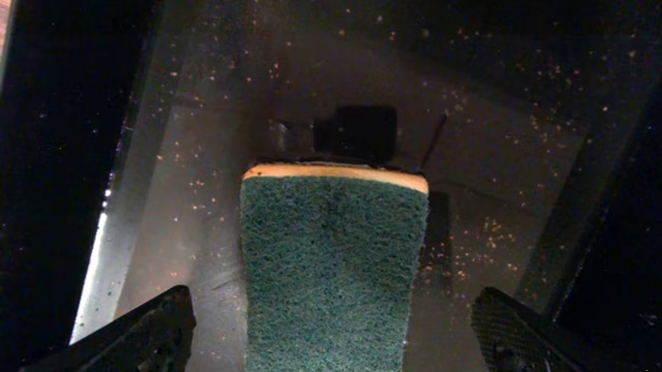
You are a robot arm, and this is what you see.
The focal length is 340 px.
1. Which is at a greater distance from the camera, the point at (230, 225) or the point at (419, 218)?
The point at (230, 225) is farther.
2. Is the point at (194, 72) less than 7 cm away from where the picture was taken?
no
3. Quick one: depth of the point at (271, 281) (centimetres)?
Depth: 10.7 cm.
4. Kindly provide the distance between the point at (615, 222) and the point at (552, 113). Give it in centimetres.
Best guess: 4.3 cm.
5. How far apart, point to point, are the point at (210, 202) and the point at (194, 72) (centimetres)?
It comes to 4.6 cm.
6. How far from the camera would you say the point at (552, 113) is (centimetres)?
Roughly 11.4 cm.
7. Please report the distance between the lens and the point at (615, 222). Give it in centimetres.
11.4 cm from the camera.
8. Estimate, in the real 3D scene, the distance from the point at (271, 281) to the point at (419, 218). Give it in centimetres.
It's about 5.1 cm.
